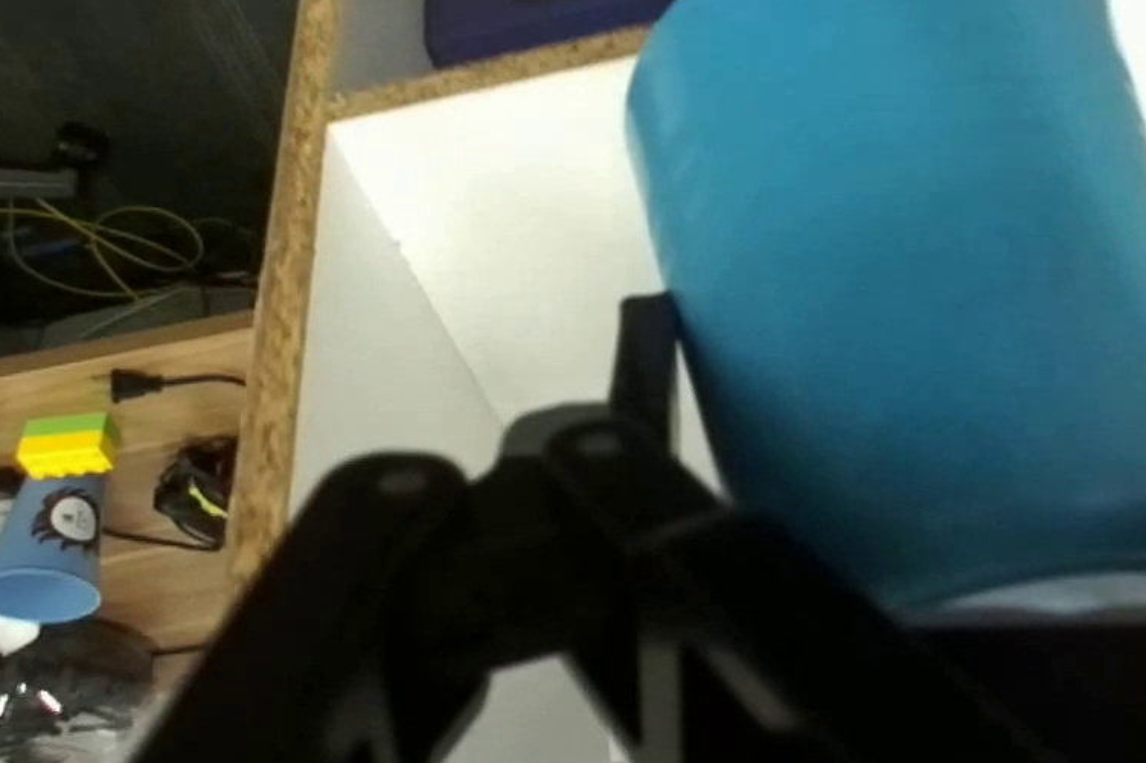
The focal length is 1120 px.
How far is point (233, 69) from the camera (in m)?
1.134
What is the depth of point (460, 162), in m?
0.300
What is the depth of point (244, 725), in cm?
8.1
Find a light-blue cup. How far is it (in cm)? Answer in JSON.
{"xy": [40, 574], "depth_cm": 77.4}
